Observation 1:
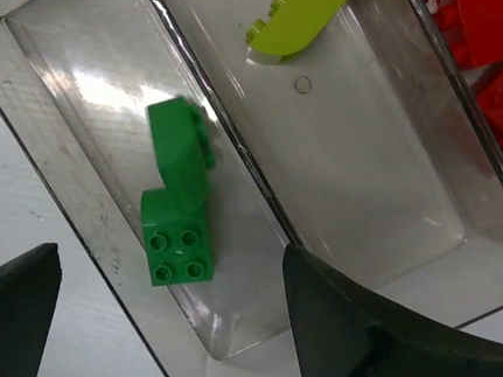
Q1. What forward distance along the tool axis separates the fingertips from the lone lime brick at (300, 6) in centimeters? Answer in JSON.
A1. {"value_cm": 10.1}

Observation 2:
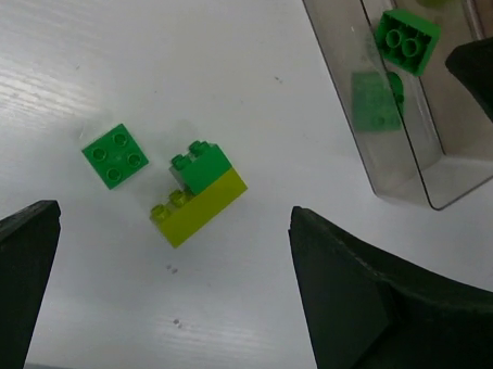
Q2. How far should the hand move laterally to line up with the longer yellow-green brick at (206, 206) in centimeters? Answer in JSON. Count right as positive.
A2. {"right_cm": 1.7}

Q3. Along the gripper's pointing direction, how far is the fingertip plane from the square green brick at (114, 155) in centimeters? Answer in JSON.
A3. {"value_cm": 9.4}

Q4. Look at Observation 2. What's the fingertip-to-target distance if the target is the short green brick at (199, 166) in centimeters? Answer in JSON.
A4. {"value_cm": 12.7}

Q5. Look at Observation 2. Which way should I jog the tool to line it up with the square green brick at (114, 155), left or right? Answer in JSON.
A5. {"value": "left"}

